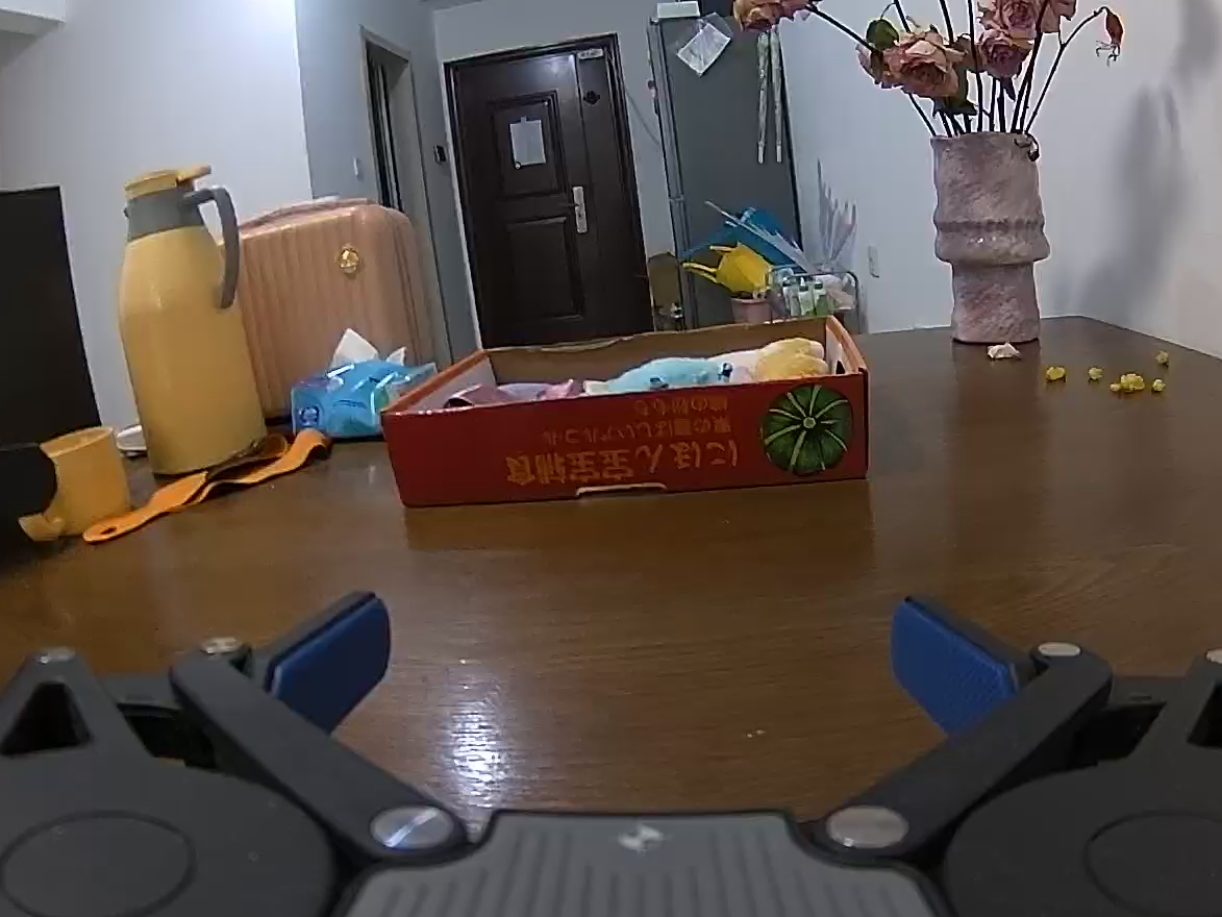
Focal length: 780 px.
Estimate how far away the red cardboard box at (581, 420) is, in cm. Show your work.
True size ≈ 31.8 cm
Opposite edges: (386, 438), (866, 395)
Size in pixels = √((866 − 386)² + (438 − 395)²) = 482 px
Distance from the camera = focal length × true size / size in pixels = 780 × 31.8 / 482 = 51.5 cm
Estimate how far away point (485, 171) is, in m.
4.826
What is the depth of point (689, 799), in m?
0.230
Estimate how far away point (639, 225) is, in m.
4.917
